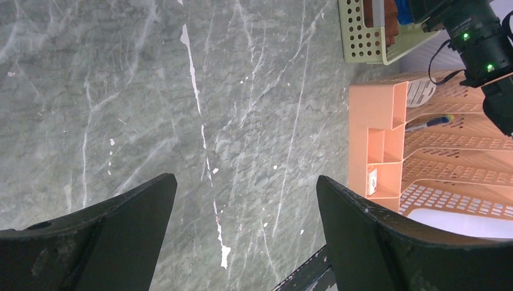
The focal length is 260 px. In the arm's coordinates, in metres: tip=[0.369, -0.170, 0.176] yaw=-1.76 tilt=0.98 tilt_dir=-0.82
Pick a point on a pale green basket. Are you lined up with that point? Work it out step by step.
Pale green basket: at (364, 45)
Where the gripper would land if it went straight down: (144, 144)
Offset right in the picture: about 0.367 m
Offset up in the picture: about 0.151 m
Picture right, in the arm's axes = (cos(yaw), sin(yaw)) = (cos(-1.76), sin(-1.76)) = (-0.188, -0.982)
Picture up, in the arm's axes = (-sin(yaw), cos(yaw)) = (0.982, -0.188)
Move = offset right * picture right + offset up * picture up = 0.367 * (-0.188, -0.982) + 0.151 * (0.982, -0.188) = (0.079, -0.389) m
New position = tip + move = (0.369, -0.170) + (0.079, -0.389) = (0.448, -0.559) m
Distance to move = sqrt(0.079^2 + (-0.389)^2) = 0.397 m
Lined up (within 0.02 m)? 0.397 >= 0.02, so no
